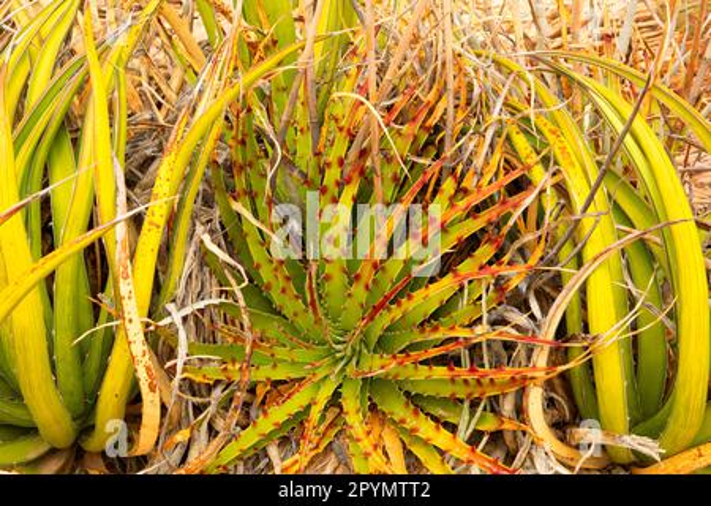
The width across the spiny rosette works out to 62 cm.
